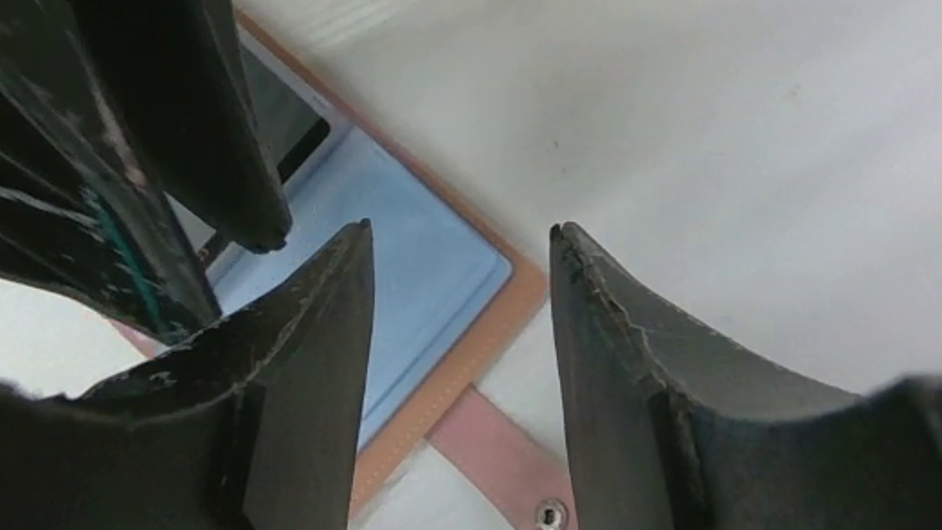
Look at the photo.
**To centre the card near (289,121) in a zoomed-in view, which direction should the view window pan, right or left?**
left

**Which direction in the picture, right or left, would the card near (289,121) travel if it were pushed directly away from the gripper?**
left

